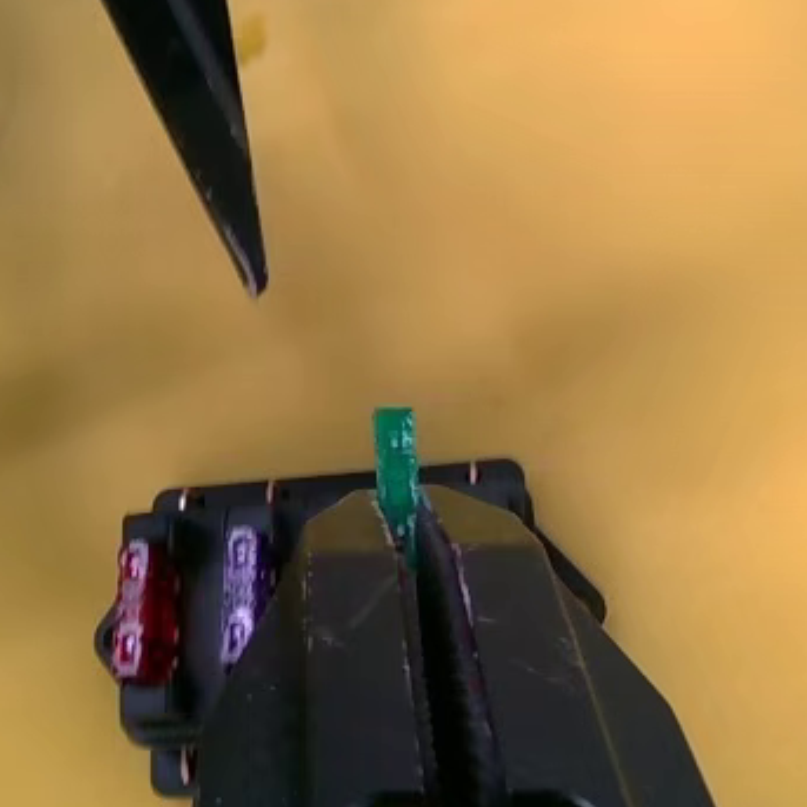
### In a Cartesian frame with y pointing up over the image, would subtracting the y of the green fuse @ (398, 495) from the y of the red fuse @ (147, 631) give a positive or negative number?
Negative

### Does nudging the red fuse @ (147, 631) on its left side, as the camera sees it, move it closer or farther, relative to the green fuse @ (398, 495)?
Closer

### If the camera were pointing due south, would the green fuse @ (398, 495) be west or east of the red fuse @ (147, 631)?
West

